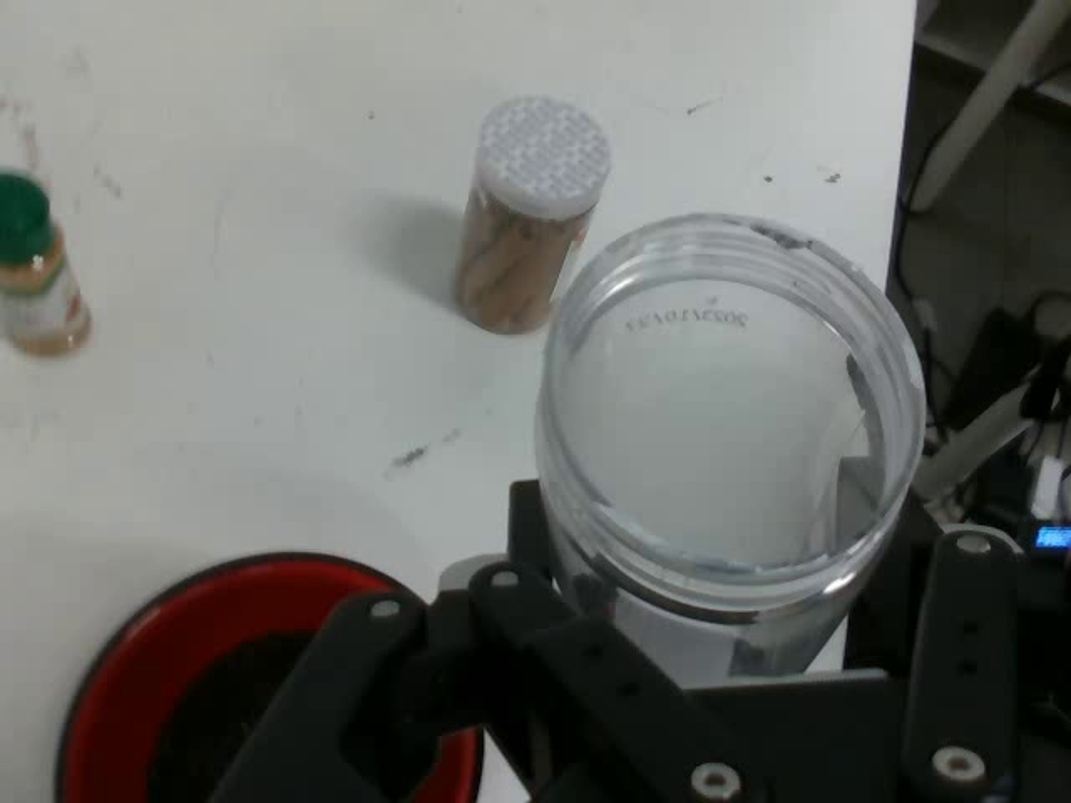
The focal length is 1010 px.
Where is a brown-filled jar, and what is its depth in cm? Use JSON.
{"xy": [544, 151], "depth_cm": 47.8}
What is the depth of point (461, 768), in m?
0.39
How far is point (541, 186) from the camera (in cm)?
46.8
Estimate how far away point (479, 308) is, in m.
0.56
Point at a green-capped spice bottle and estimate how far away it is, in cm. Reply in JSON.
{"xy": [42, 308], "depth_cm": 47.6}
